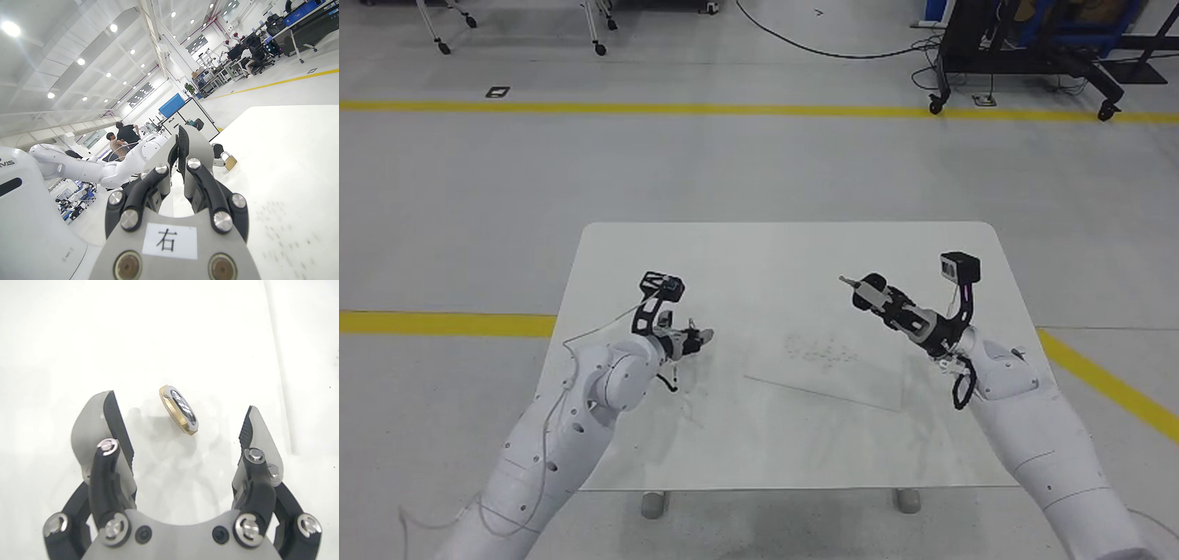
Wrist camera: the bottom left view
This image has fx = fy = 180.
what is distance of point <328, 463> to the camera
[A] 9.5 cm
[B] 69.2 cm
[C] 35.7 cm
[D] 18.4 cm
D
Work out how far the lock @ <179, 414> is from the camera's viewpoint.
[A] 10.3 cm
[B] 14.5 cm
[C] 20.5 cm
B
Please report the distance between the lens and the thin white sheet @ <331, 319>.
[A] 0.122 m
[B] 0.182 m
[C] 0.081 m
B
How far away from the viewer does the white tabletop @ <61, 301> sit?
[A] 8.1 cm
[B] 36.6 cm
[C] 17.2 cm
C
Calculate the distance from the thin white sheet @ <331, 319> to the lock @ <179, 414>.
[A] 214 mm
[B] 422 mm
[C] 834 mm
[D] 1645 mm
A
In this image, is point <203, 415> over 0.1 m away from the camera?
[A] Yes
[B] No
A
